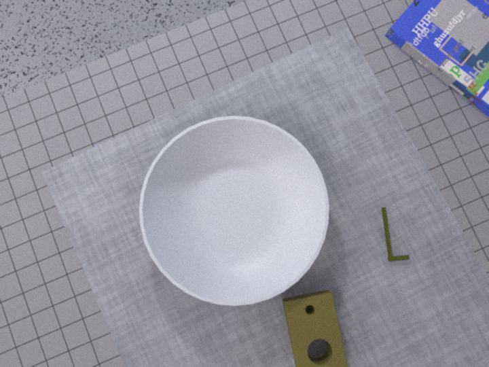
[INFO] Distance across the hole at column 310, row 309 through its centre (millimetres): 9
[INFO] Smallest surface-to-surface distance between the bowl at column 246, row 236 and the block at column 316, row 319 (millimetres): 15
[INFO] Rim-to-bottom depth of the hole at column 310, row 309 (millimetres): 13
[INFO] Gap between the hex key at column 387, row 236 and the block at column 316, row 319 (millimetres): 66
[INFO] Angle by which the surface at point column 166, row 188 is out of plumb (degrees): 48
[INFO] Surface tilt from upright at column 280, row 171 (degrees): 56
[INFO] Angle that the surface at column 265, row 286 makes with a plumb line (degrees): 40
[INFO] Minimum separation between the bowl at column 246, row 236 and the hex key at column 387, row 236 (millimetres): 68
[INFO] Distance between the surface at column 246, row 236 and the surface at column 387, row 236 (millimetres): 138
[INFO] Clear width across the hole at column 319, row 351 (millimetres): 23
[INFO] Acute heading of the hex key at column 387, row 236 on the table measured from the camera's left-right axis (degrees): 85
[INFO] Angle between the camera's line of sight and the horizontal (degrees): 82
